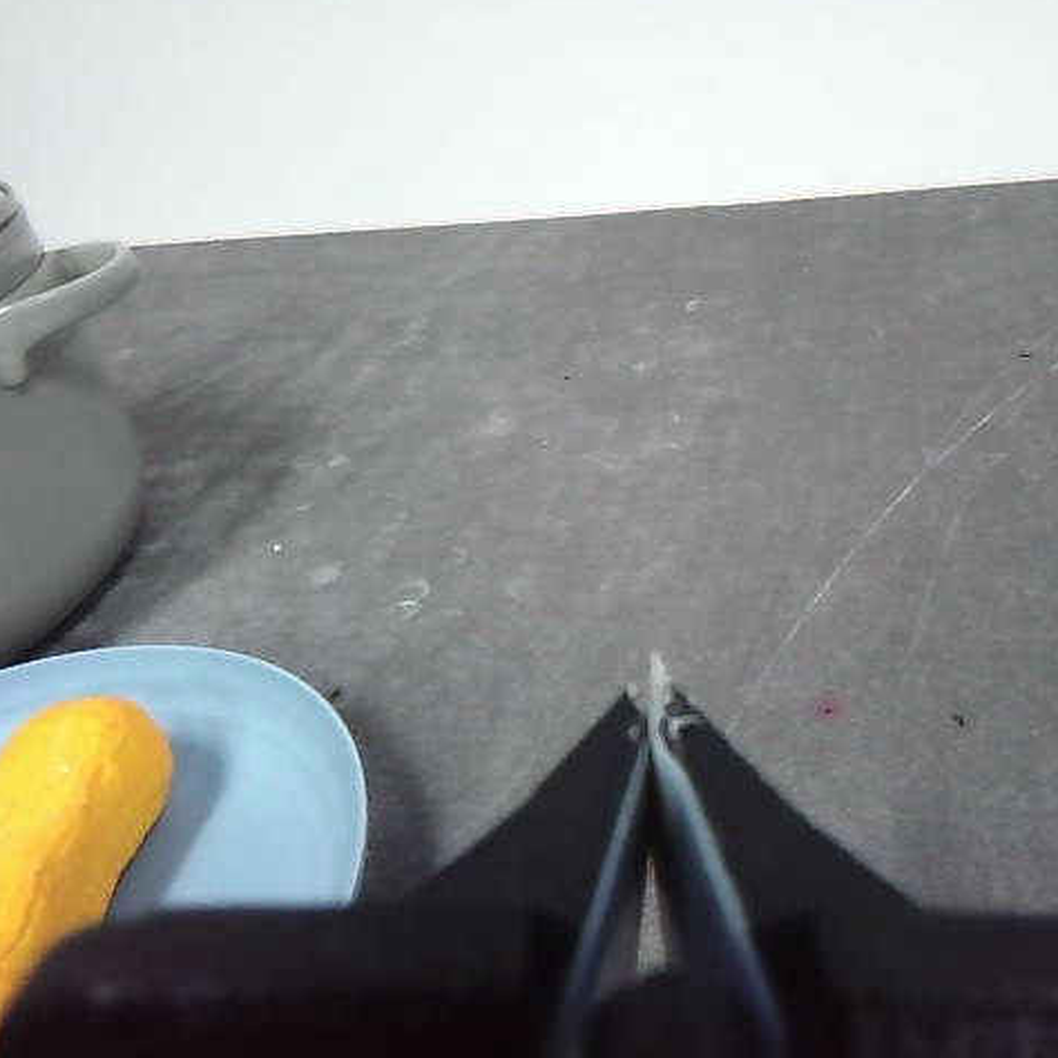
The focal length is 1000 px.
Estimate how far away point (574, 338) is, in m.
0.566
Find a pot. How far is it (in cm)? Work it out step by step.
Location: (34, 454)
Endpoints: (31, 233), (31, 643)
Size in pixels = 643 - 233 = 410 px
Actual size ≈ 14.3 cm
Distance from the camera = focal length × actual size / size in pixels = 1000 × 14.3 / 410 = 34.9 cm
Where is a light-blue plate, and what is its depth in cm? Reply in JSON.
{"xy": [262, 824], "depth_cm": 28.0}
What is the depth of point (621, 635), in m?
0.343
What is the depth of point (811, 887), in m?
0.082
